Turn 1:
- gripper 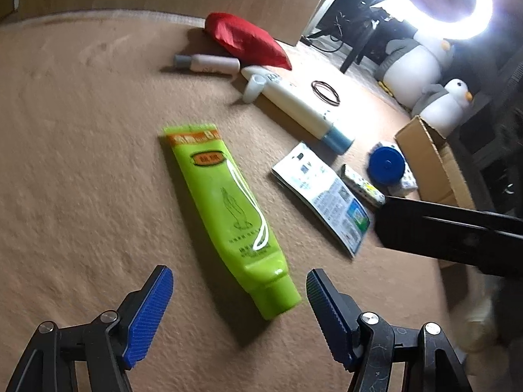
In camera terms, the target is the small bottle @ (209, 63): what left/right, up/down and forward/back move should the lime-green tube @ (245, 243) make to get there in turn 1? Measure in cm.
left 3.5, up 17.3 and forward 7.0
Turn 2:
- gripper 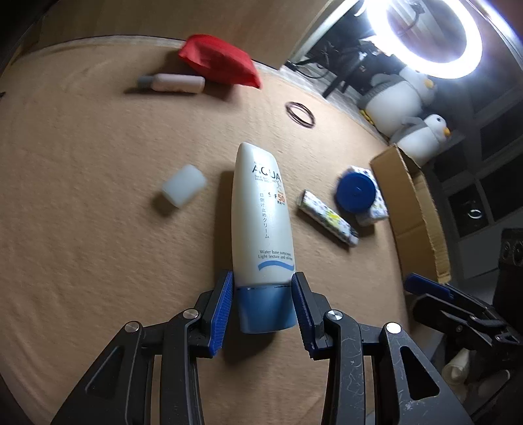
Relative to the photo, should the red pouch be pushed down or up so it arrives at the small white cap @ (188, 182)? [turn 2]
down
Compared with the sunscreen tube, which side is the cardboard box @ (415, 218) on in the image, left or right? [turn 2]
right
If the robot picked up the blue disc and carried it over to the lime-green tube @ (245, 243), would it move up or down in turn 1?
down
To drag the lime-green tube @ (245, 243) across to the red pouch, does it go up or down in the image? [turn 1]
up
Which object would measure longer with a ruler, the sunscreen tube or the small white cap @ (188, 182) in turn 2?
sunscreen tube
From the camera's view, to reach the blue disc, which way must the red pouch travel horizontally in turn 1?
right
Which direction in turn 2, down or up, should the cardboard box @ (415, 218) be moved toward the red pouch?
up
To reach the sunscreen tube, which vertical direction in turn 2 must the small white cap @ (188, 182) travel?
down
